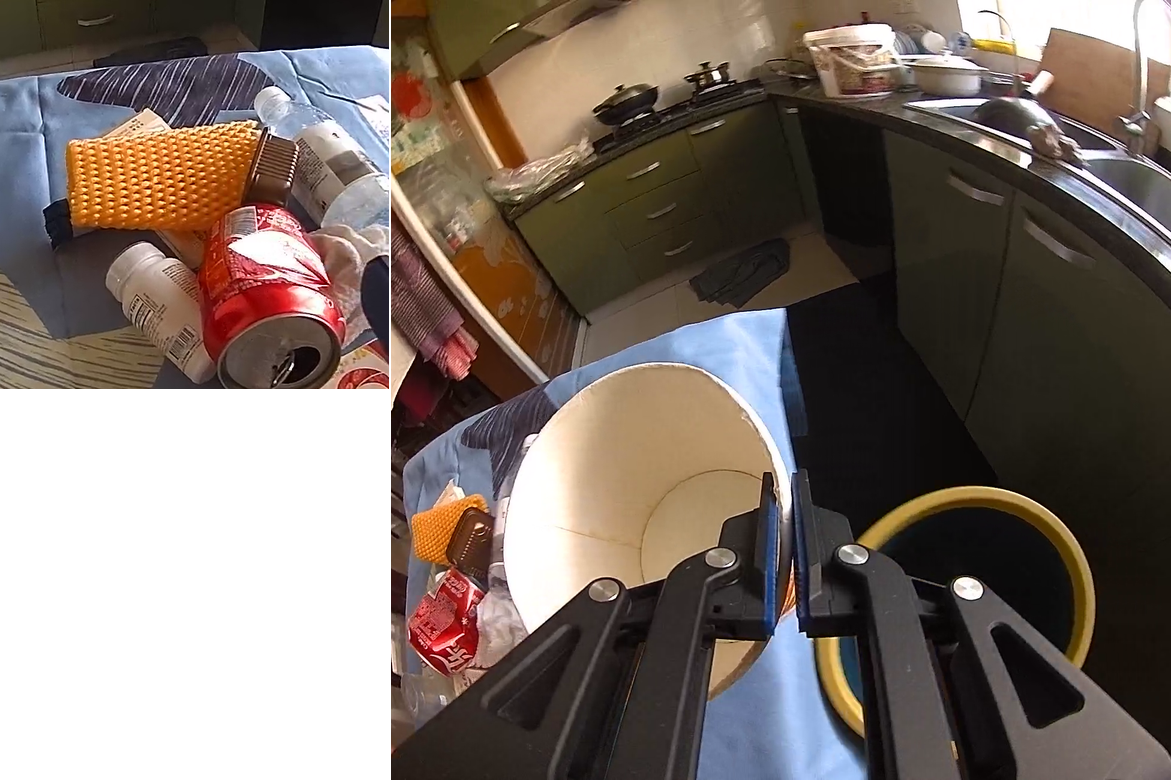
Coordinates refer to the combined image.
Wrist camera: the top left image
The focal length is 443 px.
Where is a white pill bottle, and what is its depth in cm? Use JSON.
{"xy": [163, 306], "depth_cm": 22.4}
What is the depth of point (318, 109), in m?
0.427
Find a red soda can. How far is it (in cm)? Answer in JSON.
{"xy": [263, 306], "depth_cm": 16.9}
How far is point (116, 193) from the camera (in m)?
0.264
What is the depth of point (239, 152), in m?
0.299
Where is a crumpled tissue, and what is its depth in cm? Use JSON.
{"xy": [360, 249], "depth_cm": 24.5}
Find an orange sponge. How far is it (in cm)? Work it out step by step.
Pixel: (159, 174)
Endpoints: (66, 187), (294, 172)
Apparent size = √((294 − 66)² + (187 − 172)²) = 228 px
Physical size ≈ 14.1 cm
Depth = focal length × physical size ÷ apparent size = 443 × 14.1 ÷ 228 = 27.4 cm
